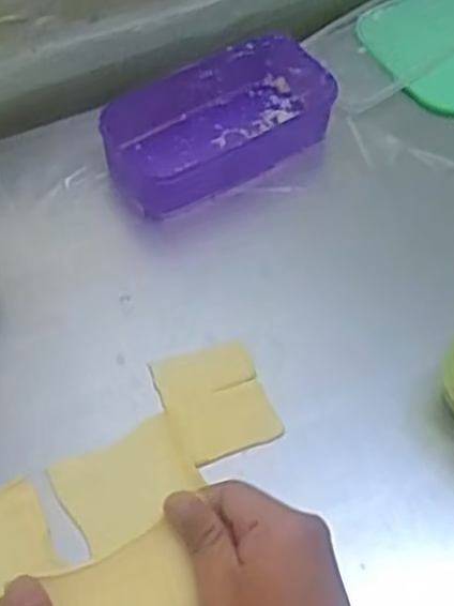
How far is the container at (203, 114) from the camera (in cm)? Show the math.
Opposite edges: (110, 175), (331, 74)
Physical size: about 22.8 cm
Size in the image = sqrt((331 - 110)^2 + (175 - 74)^2) = 243 px
Focal length: about 790 px
Distance from the camera = focal length * physical size / size in the image = 790 * 22.8 / 243 = 74.1 cm
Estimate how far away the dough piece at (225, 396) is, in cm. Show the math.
Opposite edges: (197, 351), (234, 453)
Physical size: about 8.4 cm
Size in the image = sqrt((234 - 197)^2 + (453 - 351)^2) = 109 px
Distance from the camera = focal length * physical size / size in the image = 790 * 8.4 / 109 = 60.9 cm
